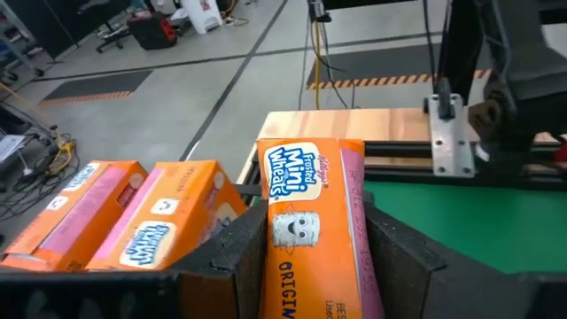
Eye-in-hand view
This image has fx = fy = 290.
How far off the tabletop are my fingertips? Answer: About 27.9 cm
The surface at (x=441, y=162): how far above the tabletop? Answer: About 1.9 cm
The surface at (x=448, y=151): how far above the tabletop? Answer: About 1.9 cm
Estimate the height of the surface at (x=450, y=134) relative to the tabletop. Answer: About 1.8 cm
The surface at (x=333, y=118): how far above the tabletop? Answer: About 0.0 cm
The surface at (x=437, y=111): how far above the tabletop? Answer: About 1.6 cm
